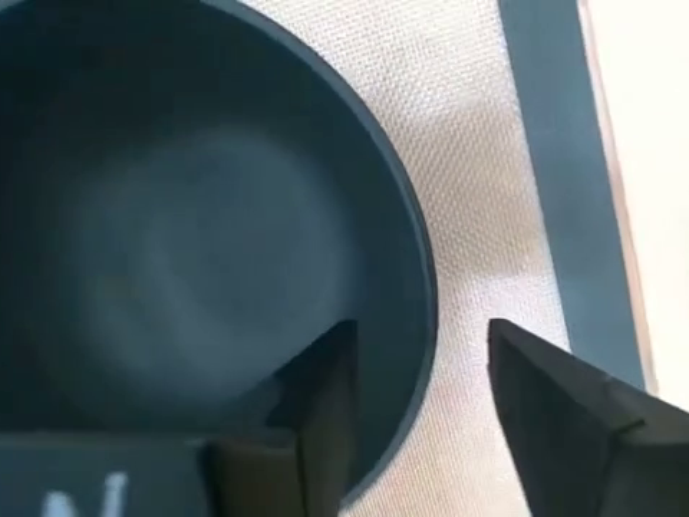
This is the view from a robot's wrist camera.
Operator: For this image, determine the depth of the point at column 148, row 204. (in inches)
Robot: 6.5 in
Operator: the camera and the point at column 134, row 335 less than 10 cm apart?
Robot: no
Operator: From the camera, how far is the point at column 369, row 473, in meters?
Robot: 0.109 m
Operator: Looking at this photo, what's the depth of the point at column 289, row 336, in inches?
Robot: 6.4 in
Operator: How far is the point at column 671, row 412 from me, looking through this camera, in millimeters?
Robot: 59 mm
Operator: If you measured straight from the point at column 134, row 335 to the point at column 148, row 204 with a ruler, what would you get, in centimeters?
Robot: 4.6 cm
